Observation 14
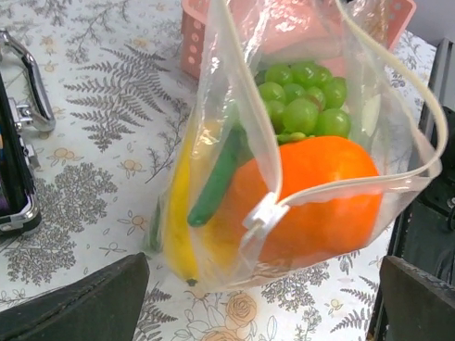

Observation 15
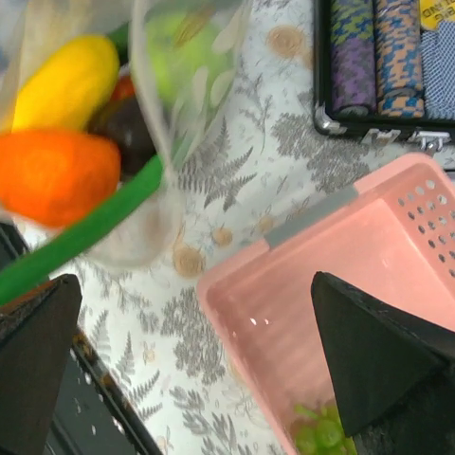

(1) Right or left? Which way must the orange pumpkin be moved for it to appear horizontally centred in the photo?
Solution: Right
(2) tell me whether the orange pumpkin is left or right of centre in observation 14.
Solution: Right
